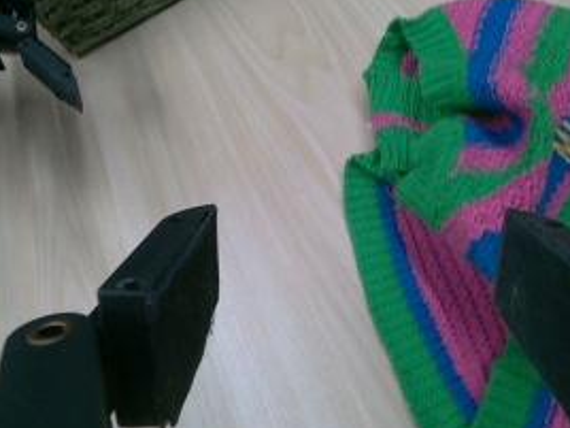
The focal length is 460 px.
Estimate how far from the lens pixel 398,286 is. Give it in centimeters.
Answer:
20.4 centimeters.
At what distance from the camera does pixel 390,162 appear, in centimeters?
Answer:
20.6 centimeters.
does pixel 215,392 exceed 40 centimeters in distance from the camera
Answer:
Nope.
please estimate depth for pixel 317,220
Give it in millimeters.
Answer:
233 millimeters.
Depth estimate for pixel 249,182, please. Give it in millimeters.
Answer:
257 millimeters.
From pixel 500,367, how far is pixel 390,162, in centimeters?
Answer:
9.4 centimeters.
